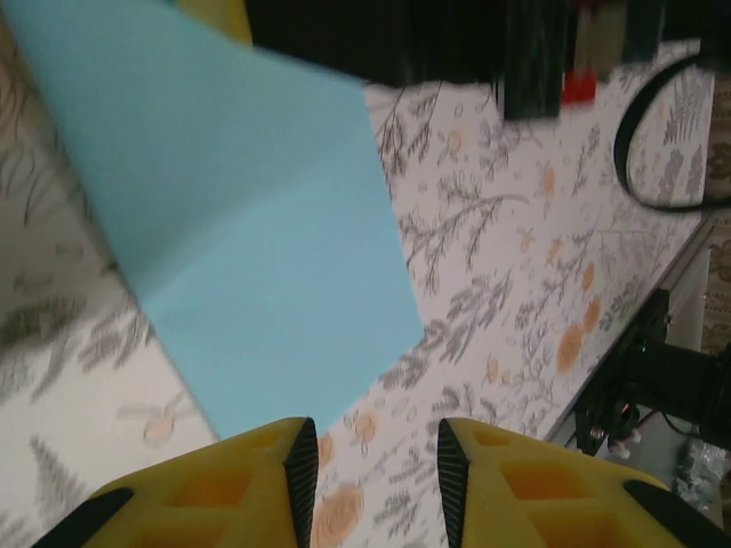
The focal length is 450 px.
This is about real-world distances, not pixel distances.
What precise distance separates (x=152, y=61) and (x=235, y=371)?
0.093 metres

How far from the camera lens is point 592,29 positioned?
67 millimetres

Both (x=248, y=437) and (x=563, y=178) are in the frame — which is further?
(x=563, y=178)

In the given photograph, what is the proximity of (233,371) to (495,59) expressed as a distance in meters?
0.117

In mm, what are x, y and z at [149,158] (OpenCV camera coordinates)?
(-58, -31, 117)

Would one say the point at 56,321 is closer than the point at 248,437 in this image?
No

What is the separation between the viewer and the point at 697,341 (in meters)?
0.647

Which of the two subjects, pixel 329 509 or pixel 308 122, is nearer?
pixel 308 122

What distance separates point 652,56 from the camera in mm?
67

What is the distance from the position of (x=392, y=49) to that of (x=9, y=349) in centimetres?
11.0

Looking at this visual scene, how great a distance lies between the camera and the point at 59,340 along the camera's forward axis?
0.363ft

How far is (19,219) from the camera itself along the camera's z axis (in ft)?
0.331

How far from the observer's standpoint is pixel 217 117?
0.127 metres

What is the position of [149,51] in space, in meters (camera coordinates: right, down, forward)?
(-0.056, -0.057, 0.112)

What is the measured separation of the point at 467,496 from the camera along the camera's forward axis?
69 mm

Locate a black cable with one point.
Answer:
[623, 150]

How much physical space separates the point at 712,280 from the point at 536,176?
550 millimetres

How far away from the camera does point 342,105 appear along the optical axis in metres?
0.155
